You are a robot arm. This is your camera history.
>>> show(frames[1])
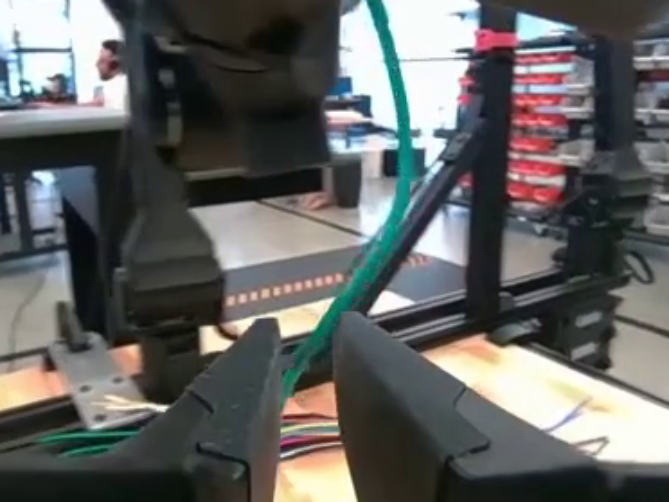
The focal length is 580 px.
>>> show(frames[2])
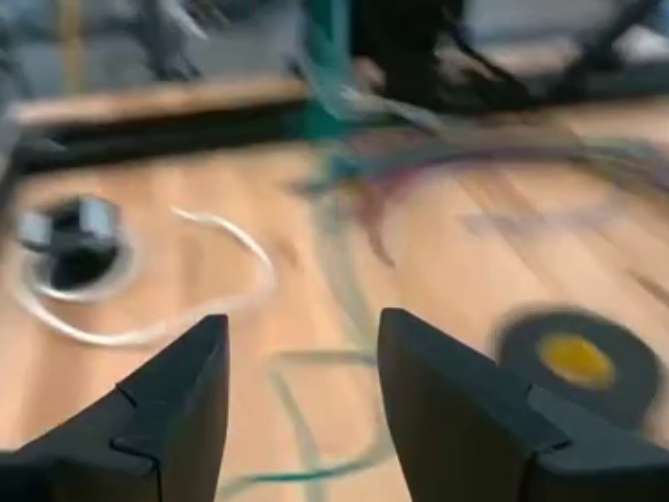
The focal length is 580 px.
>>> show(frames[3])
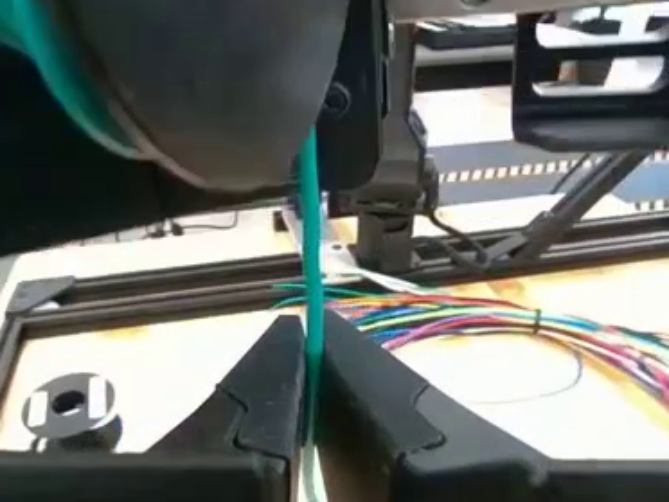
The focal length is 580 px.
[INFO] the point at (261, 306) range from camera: 566 mm
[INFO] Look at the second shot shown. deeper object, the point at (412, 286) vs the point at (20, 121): The point at (20, 121)
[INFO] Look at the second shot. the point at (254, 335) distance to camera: 338 mm
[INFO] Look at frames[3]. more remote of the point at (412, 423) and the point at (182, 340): The point at (182, 340)
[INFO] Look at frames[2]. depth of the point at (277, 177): 482 mm
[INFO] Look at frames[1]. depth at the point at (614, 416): 523 mm
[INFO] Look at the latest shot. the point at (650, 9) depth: 108 mm
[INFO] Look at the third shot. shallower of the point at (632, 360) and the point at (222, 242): The point at (632, 360)
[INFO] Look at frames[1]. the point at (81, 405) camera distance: 461 mm
